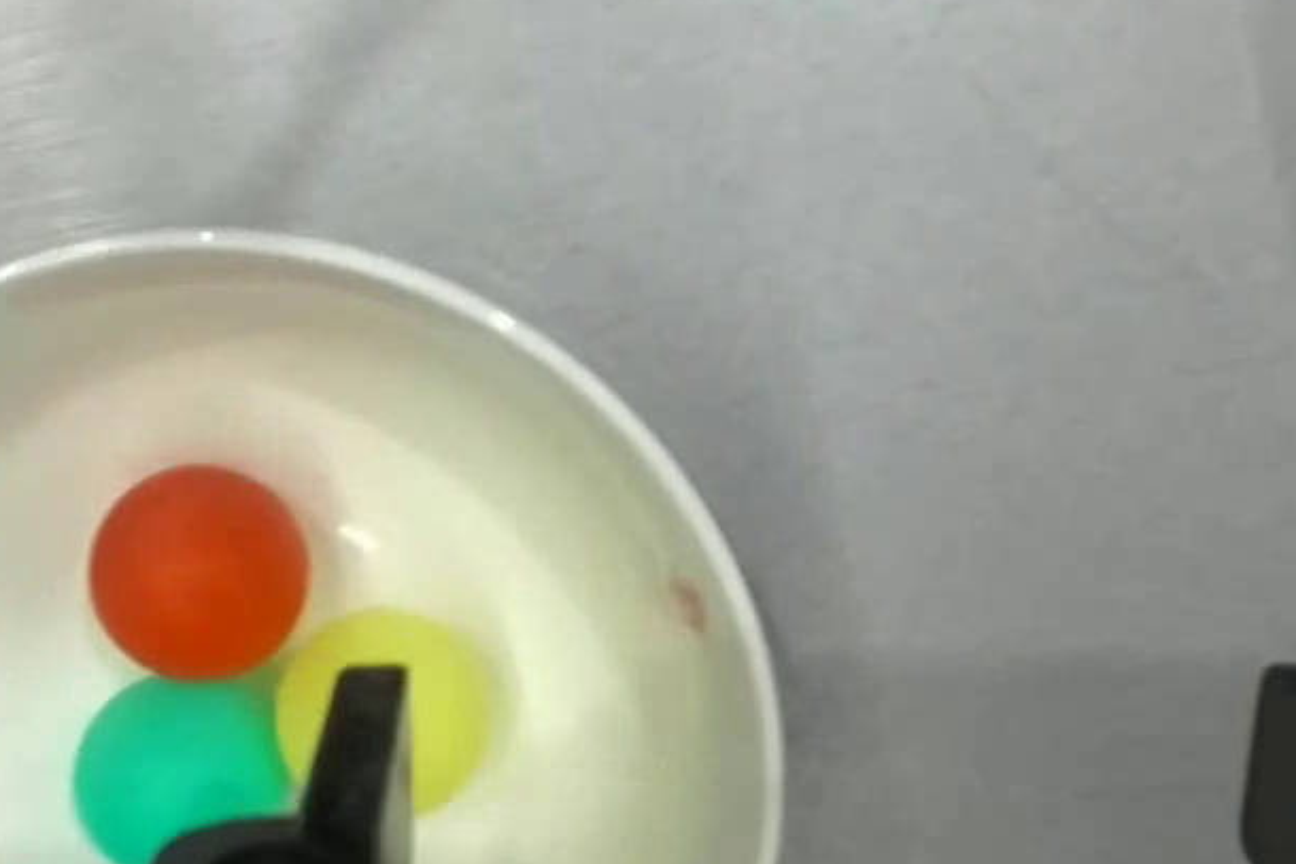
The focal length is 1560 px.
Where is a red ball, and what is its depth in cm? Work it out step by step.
Position in the image: (200, 553)
Edges: (90, 572), (307, 572)
Span in pixels = 307 - 90 = 217 px
Actual span ≈ 4.0 cm
Distance from the camera = focal length × actual span / span in pixels = 1560 × 4.0 / 217 = 28.8 cm
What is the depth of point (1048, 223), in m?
0.303
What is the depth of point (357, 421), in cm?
29.6
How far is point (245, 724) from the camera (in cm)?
29.1
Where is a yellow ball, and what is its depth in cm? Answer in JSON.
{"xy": [445, 754], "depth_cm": 29.0}
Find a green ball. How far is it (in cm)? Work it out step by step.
Position in the image: (181, 771)
Edges: (77, 804), (270, 721)
Span in pixels = √((270 - 77)² + (804 - 721)²) = 210 px
Actual span ≈ 4.0 cm
Distance from the camera = focal length × actual span / span in pixels = 1560 × 4.0 / 210 = 29.7 cm
